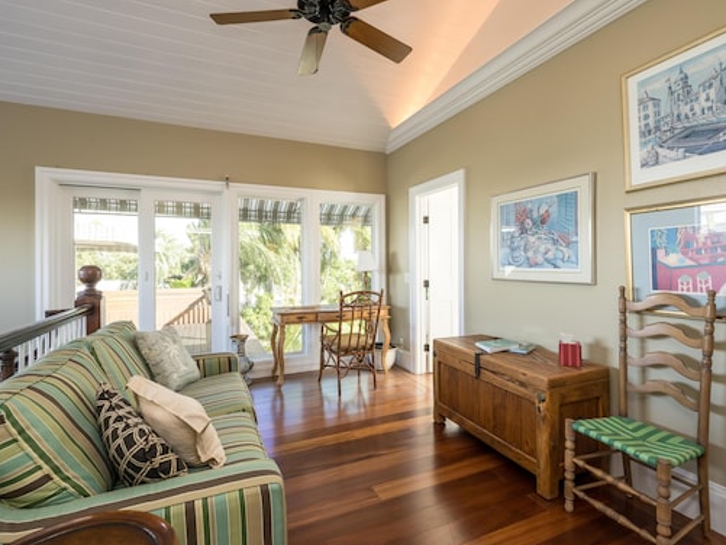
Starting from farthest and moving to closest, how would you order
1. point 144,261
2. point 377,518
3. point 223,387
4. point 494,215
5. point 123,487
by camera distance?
point 144,261, point 494,215, point 223,387, point 377,518, point 123,487

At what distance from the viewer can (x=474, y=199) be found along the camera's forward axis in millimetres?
3191

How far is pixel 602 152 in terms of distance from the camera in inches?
84.5

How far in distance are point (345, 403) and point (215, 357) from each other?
123 cm

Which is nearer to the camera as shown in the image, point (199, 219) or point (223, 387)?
point (223, 387)

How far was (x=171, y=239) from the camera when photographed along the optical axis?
3.92 metres

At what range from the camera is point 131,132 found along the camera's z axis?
11.9 feet

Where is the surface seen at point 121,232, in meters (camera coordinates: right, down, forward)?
(-2.48, -0.42, 3.76)

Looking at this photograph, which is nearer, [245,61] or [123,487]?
[123,487]

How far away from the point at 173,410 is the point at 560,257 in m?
2.35

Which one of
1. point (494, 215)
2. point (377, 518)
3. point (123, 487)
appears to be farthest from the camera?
point (494, 215)

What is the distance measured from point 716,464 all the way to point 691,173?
139 centimetres

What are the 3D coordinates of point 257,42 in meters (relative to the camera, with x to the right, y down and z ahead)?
(-0.88, -1.93, 3.00)

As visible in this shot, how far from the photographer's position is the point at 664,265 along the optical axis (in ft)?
6.10

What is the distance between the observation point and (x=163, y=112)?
3605 mm

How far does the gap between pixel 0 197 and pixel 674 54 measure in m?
4.98

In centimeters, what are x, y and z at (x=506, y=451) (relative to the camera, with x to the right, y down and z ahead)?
(88, 109, 225)

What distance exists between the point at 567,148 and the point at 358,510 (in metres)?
2.49

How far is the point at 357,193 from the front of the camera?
458cm

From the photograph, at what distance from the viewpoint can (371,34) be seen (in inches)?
85.5

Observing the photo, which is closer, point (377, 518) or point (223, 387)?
point (377, 518)

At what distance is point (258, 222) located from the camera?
424 cm

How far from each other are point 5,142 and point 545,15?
465 cm
